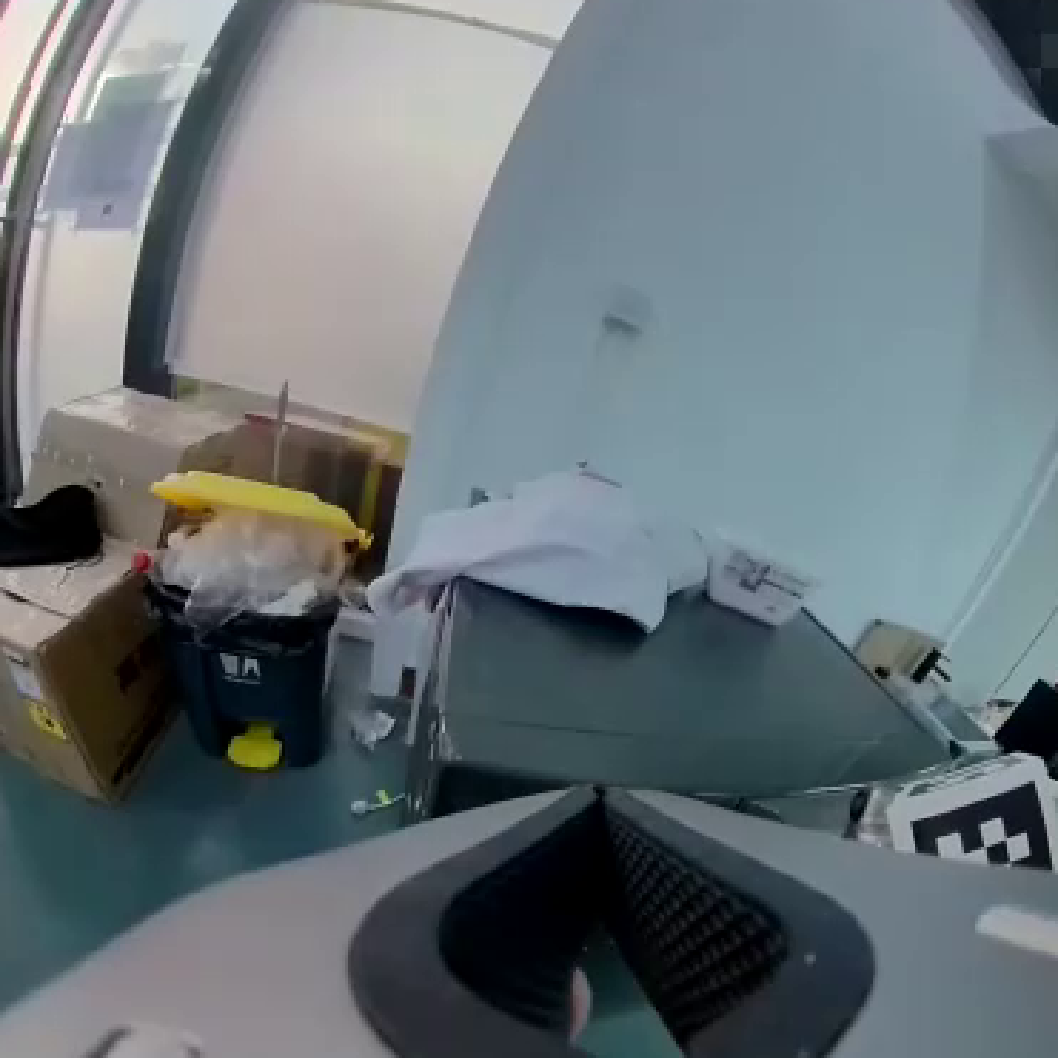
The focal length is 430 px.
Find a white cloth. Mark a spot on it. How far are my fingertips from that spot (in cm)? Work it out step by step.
Where the fingertips would meet: at (623, 793), depth ≈ 11.0 cm
White cloth: at (546, 546), depth ≈ 37.6 cm
Ahead = object depth - fingertip depth = 37.6 - 11.0 = 26.6 cm
Right of the fingertips ≈ -5.0 cm
Down from the fingertips ≈ -9.6 cm
Straight-line distance = √(ahead² + right² + down²) = √(26.6² + (-5.0)² + (-9.6)²) = 28.7 cm
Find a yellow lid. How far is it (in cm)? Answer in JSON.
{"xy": [266, 503], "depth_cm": 58.5}
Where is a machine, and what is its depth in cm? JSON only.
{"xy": [645, 697], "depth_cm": 32.5}
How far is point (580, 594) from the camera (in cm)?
37.9
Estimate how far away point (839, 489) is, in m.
1.150
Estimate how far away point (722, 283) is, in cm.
81.6
